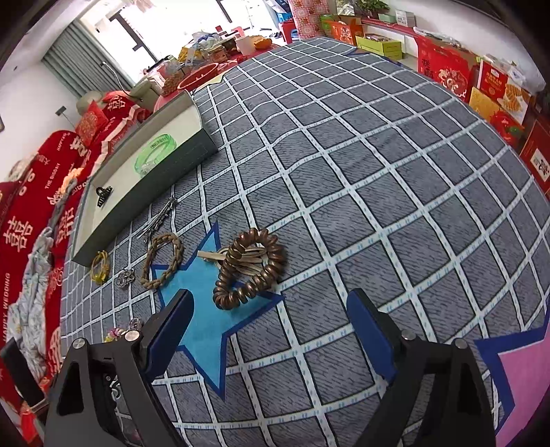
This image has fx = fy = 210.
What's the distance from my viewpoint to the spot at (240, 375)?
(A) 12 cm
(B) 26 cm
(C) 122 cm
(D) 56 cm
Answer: A
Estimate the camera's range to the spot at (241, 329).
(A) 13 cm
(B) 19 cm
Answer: A
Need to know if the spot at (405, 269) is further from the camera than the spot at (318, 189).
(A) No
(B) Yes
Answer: A
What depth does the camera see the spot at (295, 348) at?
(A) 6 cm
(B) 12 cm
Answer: B
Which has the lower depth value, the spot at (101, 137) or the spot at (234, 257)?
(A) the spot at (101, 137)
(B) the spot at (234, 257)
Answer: B
